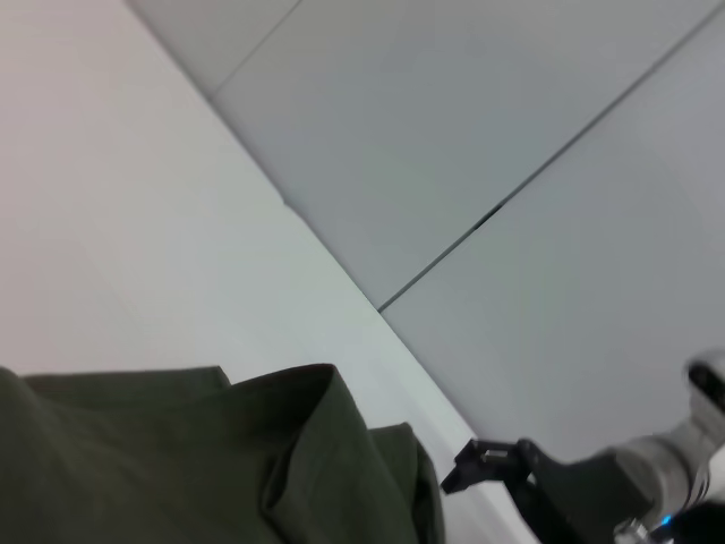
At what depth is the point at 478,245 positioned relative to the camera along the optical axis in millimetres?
834

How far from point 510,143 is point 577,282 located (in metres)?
0.182

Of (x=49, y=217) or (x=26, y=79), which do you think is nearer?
(x=49, y=217)

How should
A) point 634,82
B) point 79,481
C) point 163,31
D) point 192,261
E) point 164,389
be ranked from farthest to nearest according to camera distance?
1. point 163,31
2. point 634,82
3. point 192,261
4. point 164,389
5. point 79,481

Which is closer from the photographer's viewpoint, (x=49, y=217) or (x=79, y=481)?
(x=79, y=481)

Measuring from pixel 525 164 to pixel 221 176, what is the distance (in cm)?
35.3

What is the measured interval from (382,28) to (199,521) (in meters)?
0.746

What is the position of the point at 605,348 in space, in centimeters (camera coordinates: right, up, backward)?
(28.4, -8.2, -78.7)

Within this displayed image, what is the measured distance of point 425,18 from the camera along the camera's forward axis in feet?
2.821

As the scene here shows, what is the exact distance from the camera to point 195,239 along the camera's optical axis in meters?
0.579

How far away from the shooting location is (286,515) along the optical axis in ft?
0.908

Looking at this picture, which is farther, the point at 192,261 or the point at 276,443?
the point at 192,261

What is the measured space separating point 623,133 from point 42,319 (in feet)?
2.156

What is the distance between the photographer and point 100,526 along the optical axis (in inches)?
8.84

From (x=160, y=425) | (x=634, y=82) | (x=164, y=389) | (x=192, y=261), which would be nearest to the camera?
(x=160, y=425)

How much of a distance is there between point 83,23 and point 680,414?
2.576 feet

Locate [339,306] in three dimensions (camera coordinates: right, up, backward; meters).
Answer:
(-0.017, -0.033, -0.757)

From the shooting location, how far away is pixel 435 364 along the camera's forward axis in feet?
2.787

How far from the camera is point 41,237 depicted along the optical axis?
15.88 inches

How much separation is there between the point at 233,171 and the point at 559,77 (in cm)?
39.4

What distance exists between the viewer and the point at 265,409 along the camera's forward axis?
0.336 meters

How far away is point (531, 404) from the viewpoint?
2.662 ft

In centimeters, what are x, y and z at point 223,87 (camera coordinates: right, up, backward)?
(-18.1, 26.1, -95.8)
